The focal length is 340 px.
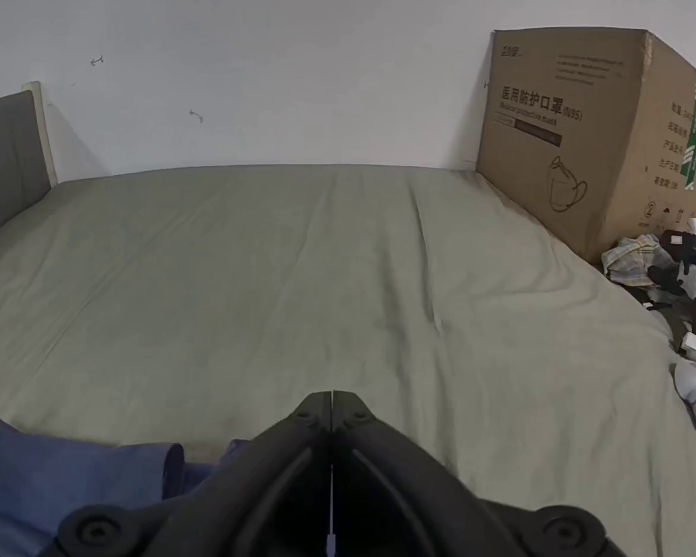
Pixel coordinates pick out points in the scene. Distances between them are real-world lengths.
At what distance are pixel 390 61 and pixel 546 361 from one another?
35.50 inches

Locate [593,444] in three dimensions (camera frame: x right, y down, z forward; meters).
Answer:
(0.262, 0.180, 0.269)

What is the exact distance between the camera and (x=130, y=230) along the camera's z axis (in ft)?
1.89

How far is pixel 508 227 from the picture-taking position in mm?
691

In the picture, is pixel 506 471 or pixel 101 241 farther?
pixel 101 241

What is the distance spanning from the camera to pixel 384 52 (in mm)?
840

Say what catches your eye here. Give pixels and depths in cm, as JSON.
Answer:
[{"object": "cardboard box", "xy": [607, 134], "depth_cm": 50.5}]

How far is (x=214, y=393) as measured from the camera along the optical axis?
31.1 cm

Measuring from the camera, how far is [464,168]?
3.564ft

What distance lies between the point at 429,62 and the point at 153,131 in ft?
2.92

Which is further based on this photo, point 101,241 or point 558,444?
point 101,241

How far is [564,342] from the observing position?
0.40 meters

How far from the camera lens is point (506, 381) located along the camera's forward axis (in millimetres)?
345

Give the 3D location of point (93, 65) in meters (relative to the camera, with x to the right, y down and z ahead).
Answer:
(-0.790, -0.651, 0.697)

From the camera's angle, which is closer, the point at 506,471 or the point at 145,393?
the point at 506,471

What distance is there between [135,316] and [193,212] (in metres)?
0.34

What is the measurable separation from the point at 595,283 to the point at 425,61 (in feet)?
2.58

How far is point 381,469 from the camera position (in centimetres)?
7.2
